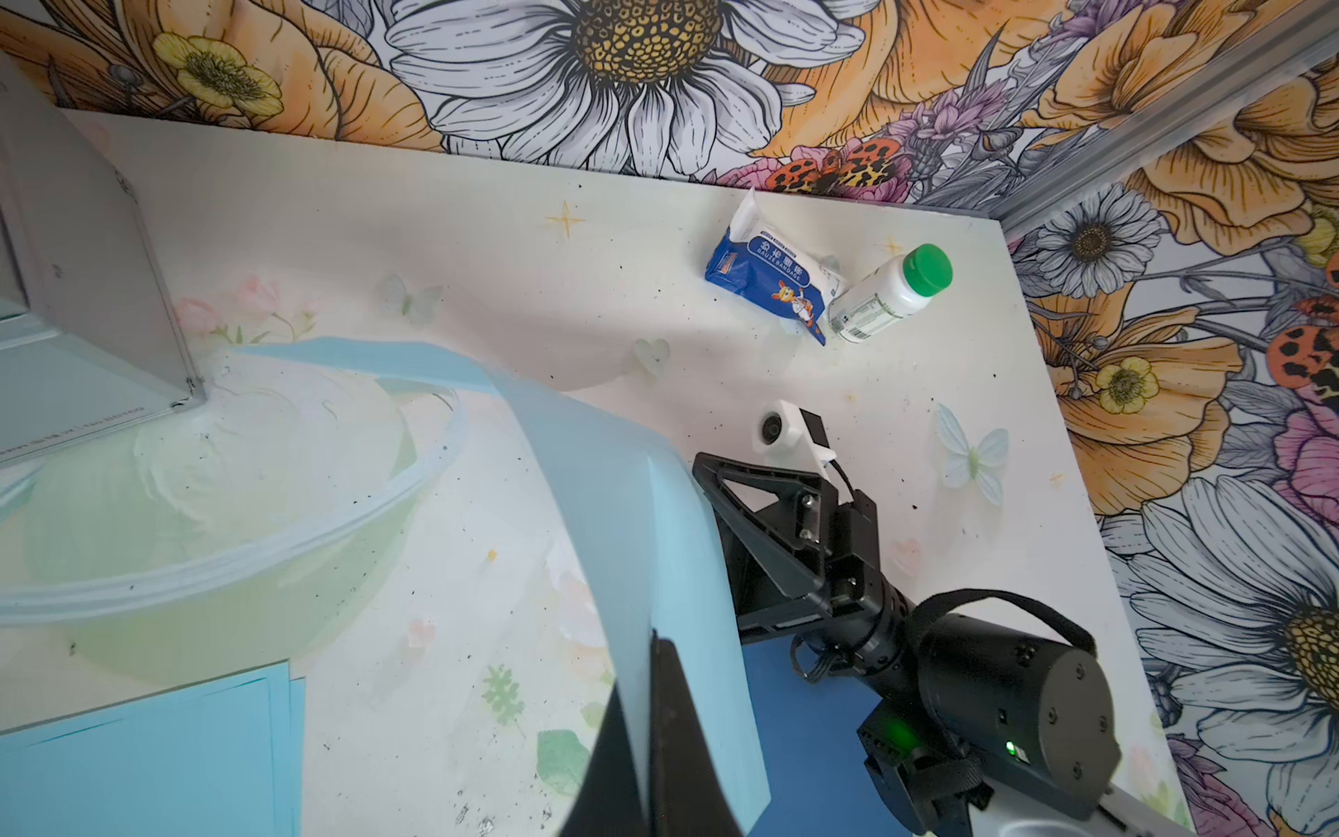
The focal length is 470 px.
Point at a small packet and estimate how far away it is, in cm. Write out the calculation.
Pixel: (778, 277)
Endpoints: (726, 233), (837, 295)
Size in pixels = √((837 − 726)² + (295 − 233)²) = 127 px
True size ≈ 12.2 cm
Distance from the camera = focal length × true size / size in pixels = 470 × 12.2 / 127 = 45.1 cm
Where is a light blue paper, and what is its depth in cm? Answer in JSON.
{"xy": [178, 762], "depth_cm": 25.4}
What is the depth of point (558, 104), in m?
0.374
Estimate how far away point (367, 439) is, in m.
0.323
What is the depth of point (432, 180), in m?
0.384
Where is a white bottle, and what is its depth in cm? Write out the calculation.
Pixel: (899, 289)
Endpoints: (876, 271), (904, 317)
Size in pixels = √((904 − 876)² + (317 − 271)²) = 54 px
True size ≈ 4.6 cm
Distance from the camera = focal length × true size / size in pixels = 470 × 4.6 / 54 = 40.0 cm
